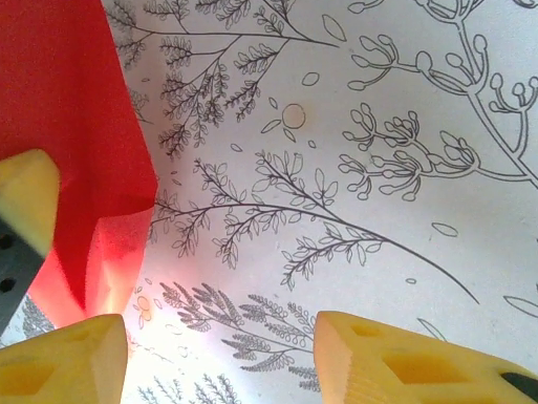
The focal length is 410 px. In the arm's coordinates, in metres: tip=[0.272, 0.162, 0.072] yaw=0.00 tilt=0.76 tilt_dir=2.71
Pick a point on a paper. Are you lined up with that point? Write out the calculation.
Paper: at (14, 83)
Going straight down, the gripper lands at: (337, 259)
Gap right in the image ≈ -0.104 m
Gap up in the image ≈ 0.062 m
Image right, in the arm's axes = (cos(yaw), sin(yaw)) = (cos(0.00), sin(0.00)) = (1.000, 0.000)
Image up, in the arm's axes = (-sin(yaw), cos(yaw)) = (0.000, 1.000)
Move = gap right · image right + gap up · image up = -0.104 · (1.000, 0.000) + 0.062 · (0.000, 1.000) = (-0.104, 0.062) m
Goal = tip + move = (0.272, 0.162) + (-0.104, 0.062) = (0.168, 0.224) m
Length of the move = √((-0.104)² + 0.062²) = 0.121 m
Lined up (within 0.02 m)? 0.121 ≥ 0.02, so no
